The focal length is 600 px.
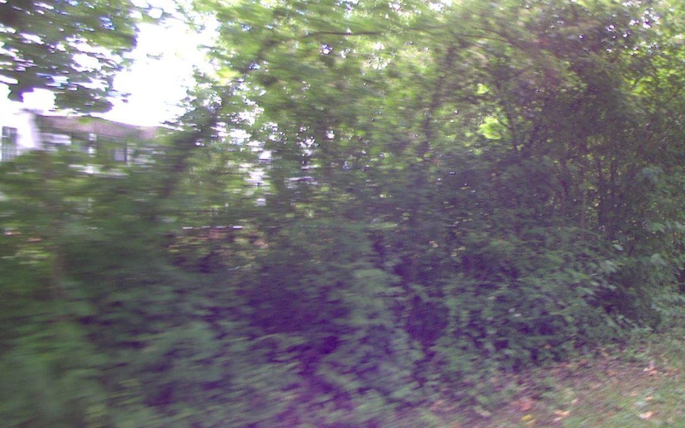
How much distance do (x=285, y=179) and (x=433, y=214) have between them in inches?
67.7

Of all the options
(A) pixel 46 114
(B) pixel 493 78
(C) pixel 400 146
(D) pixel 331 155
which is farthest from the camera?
(B) pixel 493 78

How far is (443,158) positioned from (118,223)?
3032mm

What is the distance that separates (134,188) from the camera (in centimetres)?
311

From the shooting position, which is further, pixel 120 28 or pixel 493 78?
pixel 493 78

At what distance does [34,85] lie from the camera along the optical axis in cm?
311

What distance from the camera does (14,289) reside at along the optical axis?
2968 millimetres

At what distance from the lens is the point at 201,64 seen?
12.1 ft

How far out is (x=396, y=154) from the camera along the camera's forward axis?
530 cm

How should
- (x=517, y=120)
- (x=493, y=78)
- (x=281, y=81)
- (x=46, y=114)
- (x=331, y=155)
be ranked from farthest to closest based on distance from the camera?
(x=517, y=120)
(x=493, y=78)
(x=331, y=155)
(x=281, y=81)
(x=46, y=114)

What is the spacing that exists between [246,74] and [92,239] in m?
1.29

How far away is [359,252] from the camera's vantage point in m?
4.49

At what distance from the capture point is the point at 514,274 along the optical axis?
17.6ft

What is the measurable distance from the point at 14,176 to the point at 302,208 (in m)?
1.90

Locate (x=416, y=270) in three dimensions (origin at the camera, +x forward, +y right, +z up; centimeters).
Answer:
(467, 59, -43)

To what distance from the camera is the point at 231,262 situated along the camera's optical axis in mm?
4746

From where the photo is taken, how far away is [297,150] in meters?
4.29

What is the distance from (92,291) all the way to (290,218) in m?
1.41

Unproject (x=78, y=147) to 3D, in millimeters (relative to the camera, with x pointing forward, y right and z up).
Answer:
(3412, -1423, 346)

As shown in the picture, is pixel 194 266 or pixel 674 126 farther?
pixel 674 126

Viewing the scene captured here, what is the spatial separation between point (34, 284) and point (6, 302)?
16cm

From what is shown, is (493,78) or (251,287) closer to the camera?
(251,287)

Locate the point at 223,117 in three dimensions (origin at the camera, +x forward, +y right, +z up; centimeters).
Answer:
(419, -80, 63)
